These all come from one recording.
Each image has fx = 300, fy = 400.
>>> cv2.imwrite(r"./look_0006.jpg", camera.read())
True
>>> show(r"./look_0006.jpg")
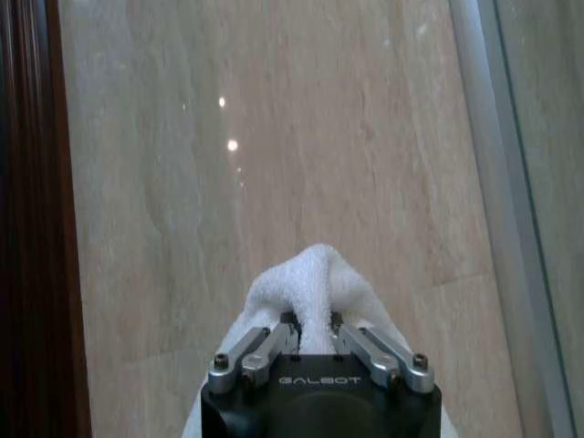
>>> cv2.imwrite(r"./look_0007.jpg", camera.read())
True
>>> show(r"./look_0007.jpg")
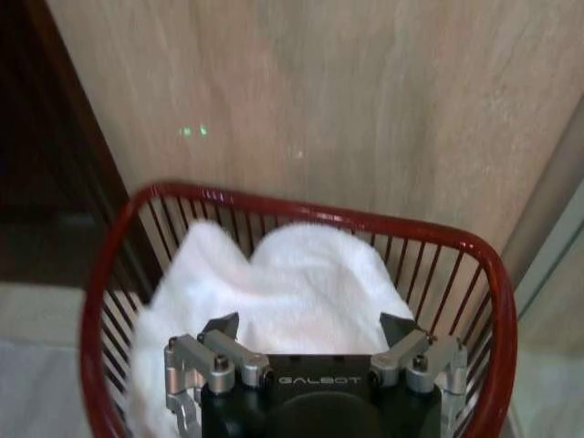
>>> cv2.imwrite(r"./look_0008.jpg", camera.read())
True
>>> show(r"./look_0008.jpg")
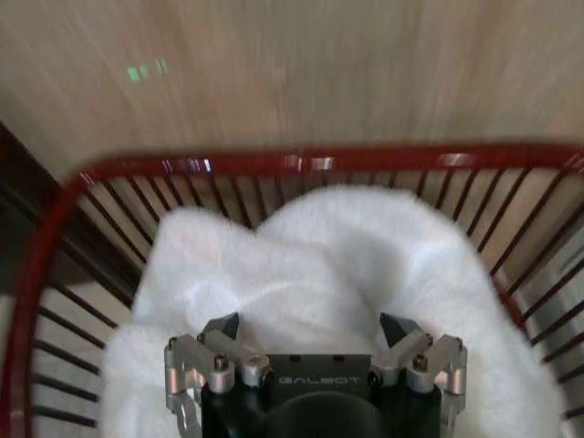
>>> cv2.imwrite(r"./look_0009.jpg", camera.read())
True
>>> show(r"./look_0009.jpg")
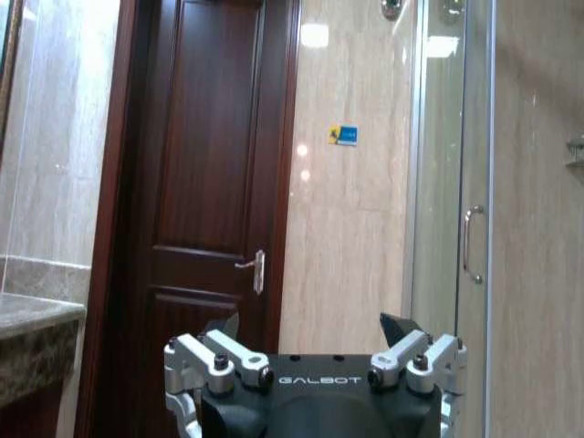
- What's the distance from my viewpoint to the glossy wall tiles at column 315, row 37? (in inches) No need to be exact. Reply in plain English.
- About 50 inches from the camera.
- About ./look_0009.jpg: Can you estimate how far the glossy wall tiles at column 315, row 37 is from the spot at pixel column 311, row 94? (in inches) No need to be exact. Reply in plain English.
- The distance is about 8 inches.
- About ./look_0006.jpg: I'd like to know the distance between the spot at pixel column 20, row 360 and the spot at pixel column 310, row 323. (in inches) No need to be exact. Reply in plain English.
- Straight line: 12 inches.
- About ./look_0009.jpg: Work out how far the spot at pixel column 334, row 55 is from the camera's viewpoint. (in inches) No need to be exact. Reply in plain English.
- That's 50 inches.
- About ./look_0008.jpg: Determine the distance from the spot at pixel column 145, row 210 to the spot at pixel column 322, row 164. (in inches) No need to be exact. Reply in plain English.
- Around 6 inches, point to point.
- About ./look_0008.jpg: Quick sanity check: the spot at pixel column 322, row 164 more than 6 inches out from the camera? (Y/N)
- Y
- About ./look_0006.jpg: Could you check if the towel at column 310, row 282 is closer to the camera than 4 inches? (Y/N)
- N
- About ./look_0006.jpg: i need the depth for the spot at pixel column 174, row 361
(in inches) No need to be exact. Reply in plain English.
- 12 inches, roughly.
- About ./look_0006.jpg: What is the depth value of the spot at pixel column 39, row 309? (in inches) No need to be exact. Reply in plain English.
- About 11 inches.
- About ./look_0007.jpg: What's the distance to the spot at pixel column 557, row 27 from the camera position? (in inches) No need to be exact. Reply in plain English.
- It's 9 inches away.
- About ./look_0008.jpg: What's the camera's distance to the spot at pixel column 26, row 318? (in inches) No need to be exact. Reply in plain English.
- Estimated at 8 inches.
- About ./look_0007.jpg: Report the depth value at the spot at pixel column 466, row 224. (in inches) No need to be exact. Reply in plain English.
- Approximately 13 inches.
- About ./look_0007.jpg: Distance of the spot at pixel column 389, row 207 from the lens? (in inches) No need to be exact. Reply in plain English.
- It's about 13 inches away.
